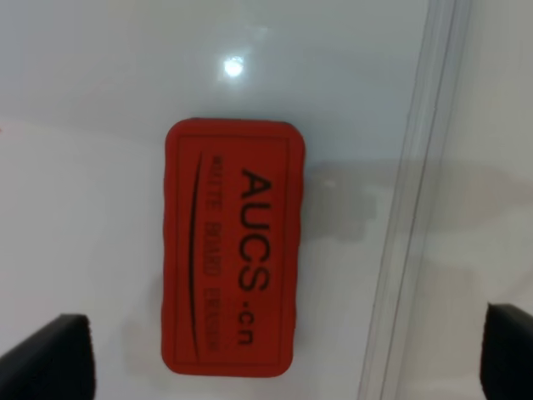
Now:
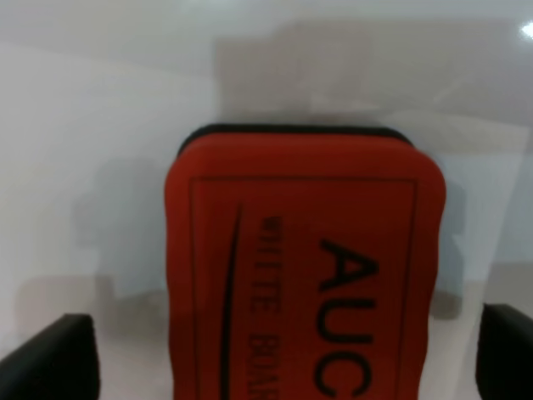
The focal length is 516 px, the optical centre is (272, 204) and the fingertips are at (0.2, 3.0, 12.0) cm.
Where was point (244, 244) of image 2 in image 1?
[203, 170]
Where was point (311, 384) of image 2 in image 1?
[238, 253]
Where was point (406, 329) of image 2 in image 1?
[285, 220]
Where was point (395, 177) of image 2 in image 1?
[277, 136]
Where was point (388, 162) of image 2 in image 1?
[273, 128]
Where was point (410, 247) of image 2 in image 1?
[287, 174]
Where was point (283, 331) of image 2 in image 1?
[223, 221]
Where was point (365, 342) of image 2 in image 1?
[266, 229]
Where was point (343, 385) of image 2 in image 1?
[254, 255]
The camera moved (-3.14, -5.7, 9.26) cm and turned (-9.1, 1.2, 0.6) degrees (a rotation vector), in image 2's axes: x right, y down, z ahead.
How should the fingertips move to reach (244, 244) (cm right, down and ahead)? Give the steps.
Same point in image 1: (203, 170)
Lens distortion: small
With the camera's turn undone = (203, 170) rotated by (9.1, -1.2, -0.6) degrees = (189, 87)
Parallax in y = 87 − 244 = -157 px
Pixels from centre = 87 − 204 = -117 px
Depth = (focal length × move down − pixels from centre × move ahead) / parallax = (516 × (-5.7) − (-117) × 9.26) / (-157) = (-2941.2 − (-1083.42)) / (-157) = -1857.78 / (-157) = 11.8 cm
Right of the camera = (x − centre x) × depth / focal length = (244 − 272) × 11.8 / 516 = -0.6 cm
Down from the camera = (y − centre y) × depth / focal length = (244 − 204) × 11.8 / 516 = 0.9 cm
From the fingertips = (right, down, depth) − fingertips = (-0.6, 0.9, 11.8) − (0.2, 3.0, 12.0) = (-0.8, -2.1, -0.2) cm
Would the fingertips close on that exact spot? no
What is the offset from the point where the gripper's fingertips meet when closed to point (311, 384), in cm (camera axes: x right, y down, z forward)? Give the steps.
Same point in image 1: (238, 253)
Lens distortion: small
With the camera's turn undone = (238, 253) rotated by (9.1, -1.2, -0.6) degrees = (227, 171)
Parallax in y = 171 − 384 = -213 px
Pixels from centre = 171 − 204 = -33 px
Depth = (focal length × move down − pixels from centre × move ahead) / parallax = (516 × (-5.7) − (-33) × 9.26) / (-213) = (-2941.2 − (-305.58)) / (-213) = -2635.62 / (-213) = 12.4 cm
Right of the camera = (x − centre x) × depth / focal length = (311 − 272) × 12.4 / 516 = 0.9 cm
Down from the camera = (y − centre y) × depth / focal length = (384 − 204) × 12.4 / 516 = 4.3 cm
From the fingertips = (right, down, depth) − fingertips = (0.9, 4.3, 12.4) − (0.2, 3.0, 12.0) = (0.7, 1.3, 0.4) cm
Would the fingertips close on that exact spot? maybe
